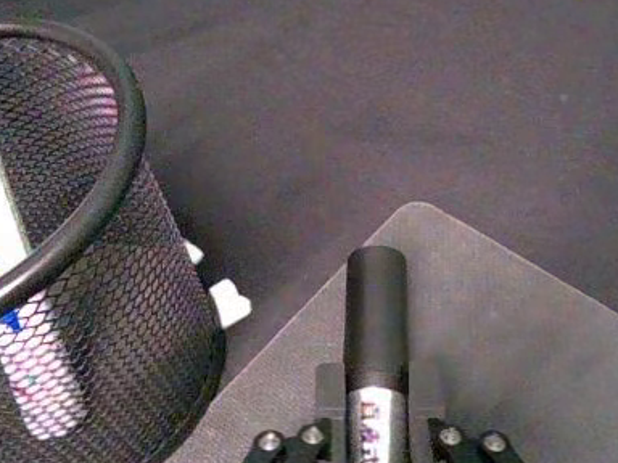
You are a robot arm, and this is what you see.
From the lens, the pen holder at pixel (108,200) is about 11.5 centimetres away.
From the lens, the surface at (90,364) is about 13.9 centimetres away.
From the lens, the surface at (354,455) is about 15.1 centimetres away.
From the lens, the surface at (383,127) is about 25.6 centimetres away.
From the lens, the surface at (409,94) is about 26.7 centimetres away.
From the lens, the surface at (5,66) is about 15.5 centimetres away.
